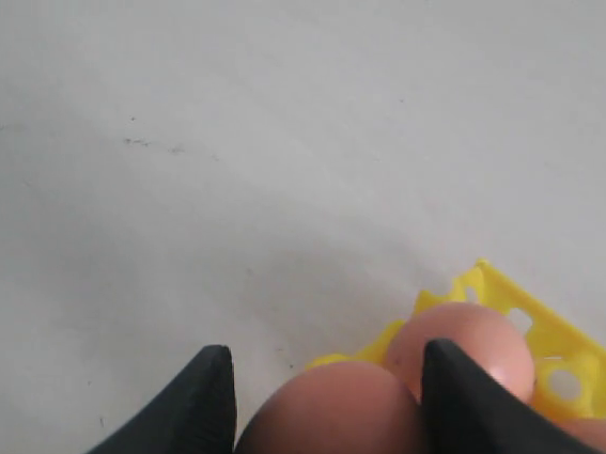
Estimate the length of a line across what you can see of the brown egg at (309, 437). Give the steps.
Real span ≈ 3.7 cm
Endpoints: (242, 437), (426, 437)
Apparent span = 426 - 242 = 184 px
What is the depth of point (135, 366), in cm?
22.0
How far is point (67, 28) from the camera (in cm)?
35.1
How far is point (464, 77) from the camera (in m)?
0.311
